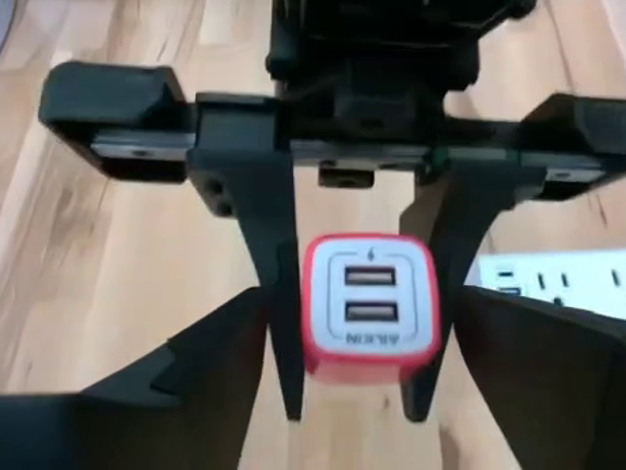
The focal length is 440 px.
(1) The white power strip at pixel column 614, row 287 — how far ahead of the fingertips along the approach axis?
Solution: Around 115 mm
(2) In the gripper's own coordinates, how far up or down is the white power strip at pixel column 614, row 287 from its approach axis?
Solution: 57 mm down
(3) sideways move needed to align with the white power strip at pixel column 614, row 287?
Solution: 151 mm to the right
